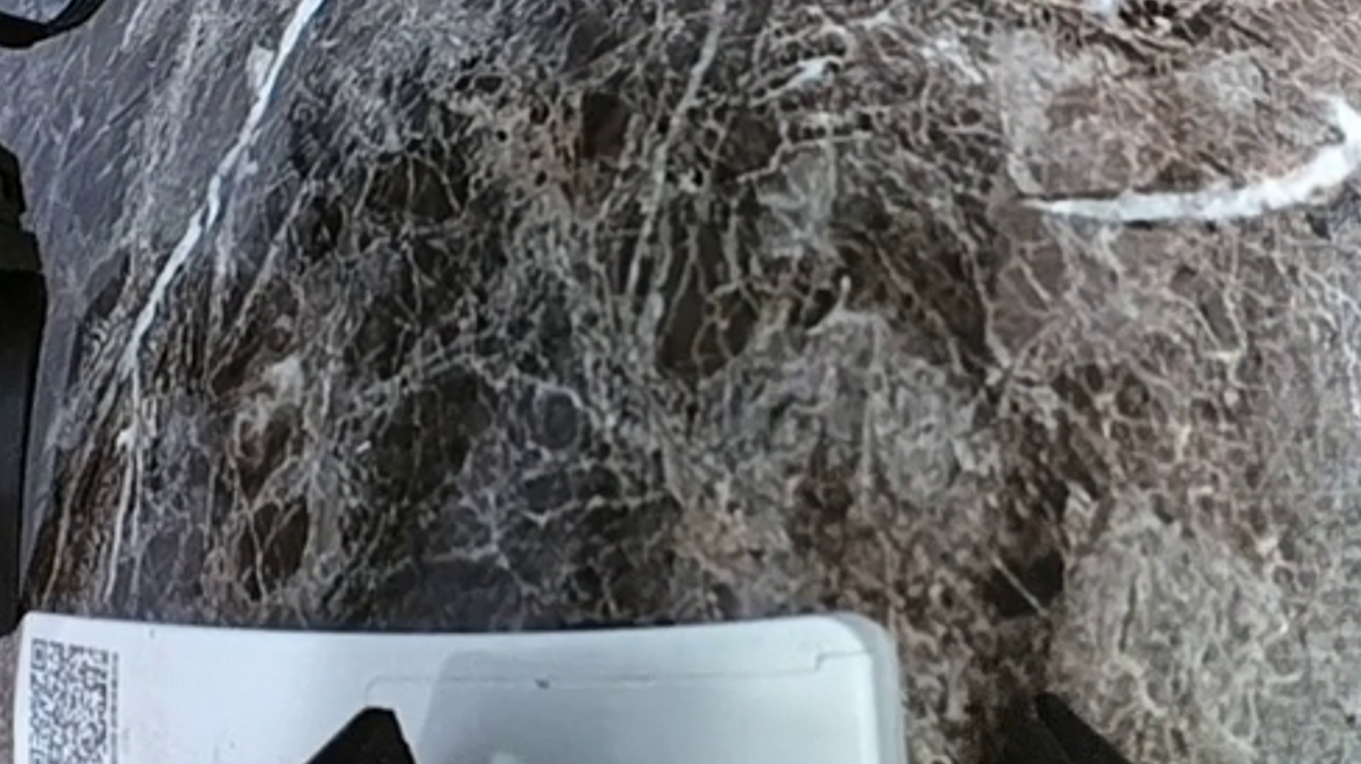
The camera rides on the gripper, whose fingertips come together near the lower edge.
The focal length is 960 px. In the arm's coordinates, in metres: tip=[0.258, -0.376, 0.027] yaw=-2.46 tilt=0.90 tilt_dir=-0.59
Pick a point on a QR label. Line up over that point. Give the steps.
QR label: at (71, 676)
Going straight down, the gripper lands at: (711, 756)
Gap right in the image ≈ -0.109 m
Gap up in the image ≈ 0.000 m
Image right, in the arm's axes = (cos(yaw), sin(yaw)) = (cos(-2.46), sin(-2.46)) = (-0.777, -0.630)
Image up, in the arm's axes = (-sin(yaw), cos(yaw)) = (0.630, -0.777)
Move = gap right × image right + gap up × image up = -0.109 × (-0.777, -0.630) + 0.000 × (0.630, -0.777) = (0.085, 0.069) m
Goal = tip + move = (0.258, -0.376) + (0.085, 0.069) = (0.343, -0.307) m
Distance to move = √(0.085² + 0.069²) = 0.109 m
Lined up already (within 0.02 m)? 0.109 ≥ 0.02, so no
